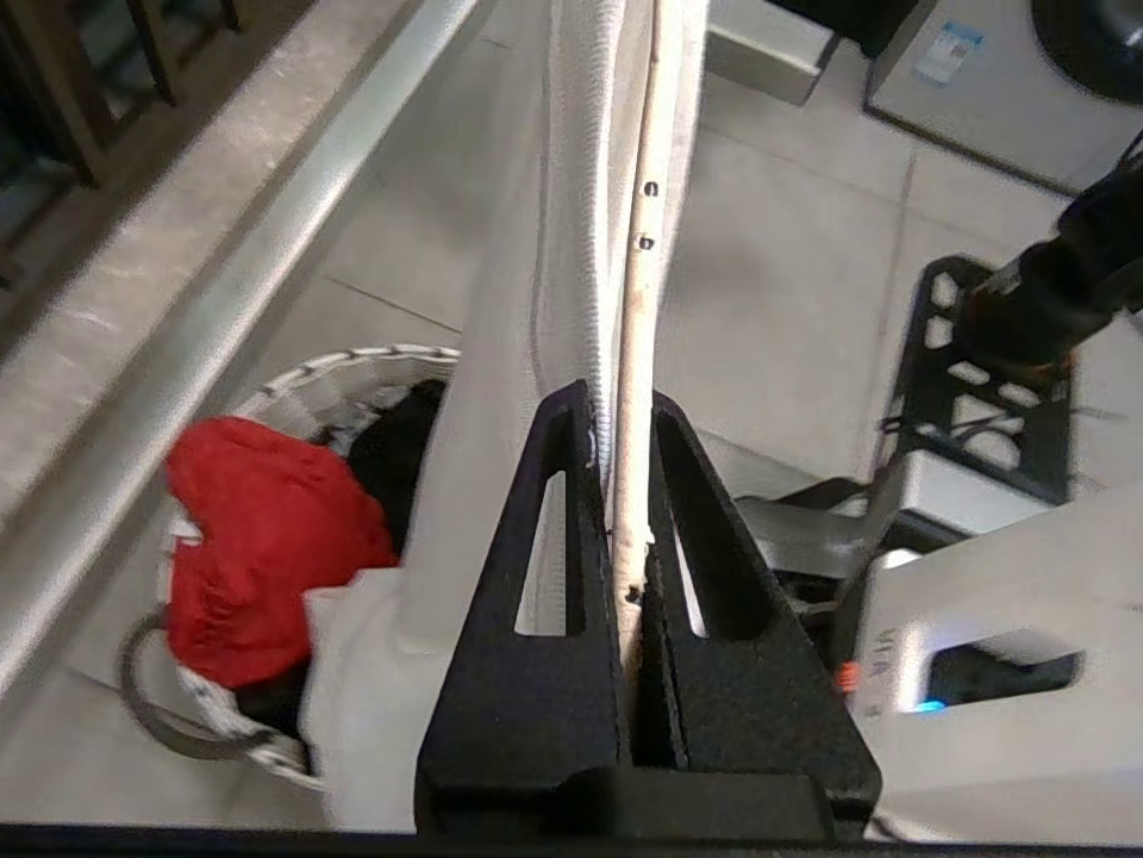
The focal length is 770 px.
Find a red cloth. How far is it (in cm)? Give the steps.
Location: (286, 516)
Edges: (280, 433), (282, 672)
Apparent size = √((282 - 280)² + (672 - 433)²) = 239 px
Actual size ≈ 19.1 cm
Depth = focal length × actual size / apparent size = 770 × 19.1 / 239 = 61.5 cm
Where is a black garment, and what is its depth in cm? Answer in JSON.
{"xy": [387, 451], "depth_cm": 70.1}
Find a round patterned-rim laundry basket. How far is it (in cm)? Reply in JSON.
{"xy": [324, 400], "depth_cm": 75.2}
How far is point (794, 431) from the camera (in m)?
1.205
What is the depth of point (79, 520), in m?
0.830
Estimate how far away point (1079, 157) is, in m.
1.448
